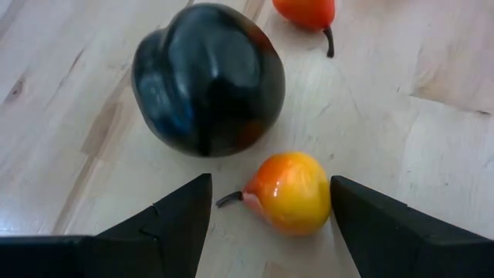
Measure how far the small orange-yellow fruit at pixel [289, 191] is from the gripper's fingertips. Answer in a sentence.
Right now, the small orange-yellow fruit at pixel [289, 191] is 0.023 meters from the gripper tips.
